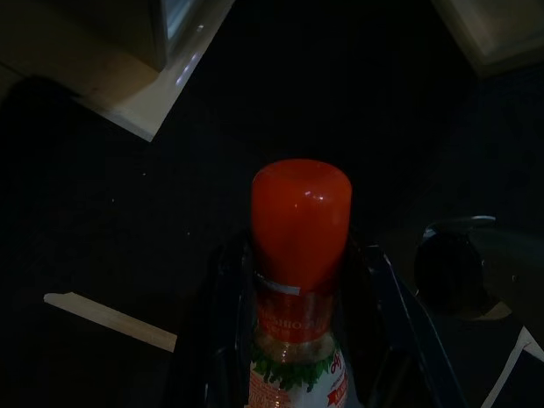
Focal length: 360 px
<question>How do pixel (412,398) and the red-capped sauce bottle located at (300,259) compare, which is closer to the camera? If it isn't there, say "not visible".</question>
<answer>Pixel (412,398)</answer>
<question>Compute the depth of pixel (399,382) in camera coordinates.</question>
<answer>6.7 centimeters</answer>
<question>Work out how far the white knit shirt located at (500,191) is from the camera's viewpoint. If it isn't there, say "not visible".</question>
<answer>not visible</answer>
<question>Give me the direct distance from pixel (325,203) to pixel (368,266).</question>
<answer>1.8 centimeters</answer>
